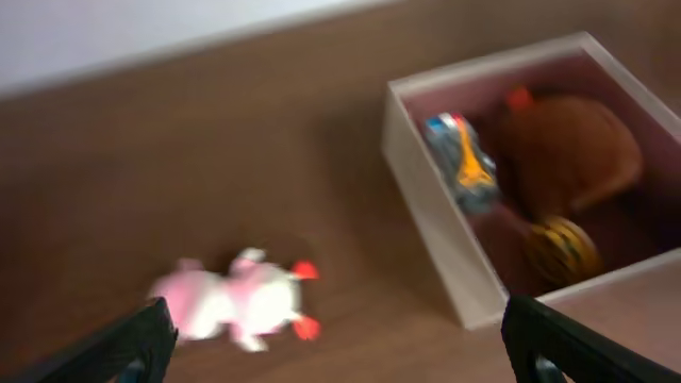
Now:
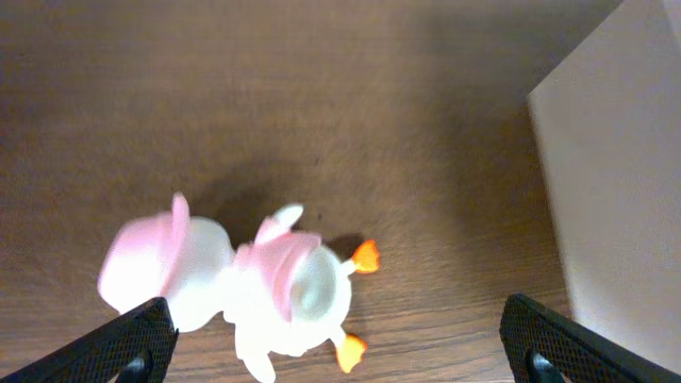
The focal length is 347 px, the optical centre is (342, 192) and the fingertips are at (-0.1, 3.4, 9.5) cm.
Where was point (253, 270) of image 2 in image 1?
[235, 288]
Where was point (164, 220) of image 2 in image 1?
[176, 273]
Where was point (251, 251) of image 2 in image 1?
[233, 280]
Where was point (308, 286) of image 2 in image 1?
[268, 288]
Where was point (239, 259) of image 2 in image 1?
[227, 283]
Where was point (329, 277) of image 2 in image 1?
[284, 284]
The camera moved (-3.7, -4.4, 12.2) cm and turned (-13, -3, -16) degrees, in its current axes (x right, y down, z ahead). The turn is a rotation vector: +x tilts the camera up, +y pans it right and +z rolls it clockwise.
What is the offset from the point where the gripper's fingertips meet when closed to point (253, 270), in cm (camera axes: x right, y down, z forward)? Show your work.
Same point in image 1: (235, 288)
Lens distortion: small
With the camera's turn undone = (235, 288) rotated by (13, 3, 16) degrees = (246, 178)
Parallax in y = 178 - 270 = -92 px
Pixels from centre = 178 - 192 = -14 px
Depth = (focal length · move down - pixels from centre · move ahead) / parallax = (347 · (-4.4) - (-14) · 12.2) / (-92) = (-1526.8 - (-170.8)) / (-92) = -1356 / (-92) = 14.7 cm
Right of the camera = (x - centre x) · depth / focal length = (253 - 342) · 14.7 / 347 = -3.8 cm
Down from the camera = (y - centre y) · depth / focal length = (270 - 192) · 14.7 / 347 = 3.3 cm
From the fingertips = (right, down, depth) - fingertips = (-3.8, 3.3, 14.7) - (-0.1, 3.4, 9.5) = (-3.7, -0.1, 5.2) cm
If I closed now, would that point be between the fingertips? no
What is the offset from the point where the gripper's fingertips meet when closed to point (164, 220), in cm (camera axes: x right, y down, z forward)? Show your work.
Same point in image 1: (176, 273)
Lens distortion: small
With the camera's turn undone = (176, 273) rotated by (13, 3, 16) degrees = (195, 149)
Parallax in y = 149 - 220 = -71 px
Pixels from centre = 149 - 192 = -43 px
Depth = (focal length · move down - pixels from centre · move ahead) / parallax = (347 · (-4.4) - (-43) · 12.2) / (-71) = (-1526.8 - (-524.6)) / (-71) = -1002.2 / (-71) = 14.1 cm
Right of the camera = (x - centre x) · depth / focal length = (164 - 342) · 14.1 / 347 = -7.2 cm
Down from the camera = (y - centre y) · depth / focal length = (220 - 192) · 14.1 / 347 = 1.1 cm
From the fingertips = (right, down, depth) - fingertips = (-7.2, 1.1, 14.1) - (-0.1, 3.4, 9.5) = (-7.1, -2.3, 4.6) cm
If I closed now, would that point be between the fingertips? no
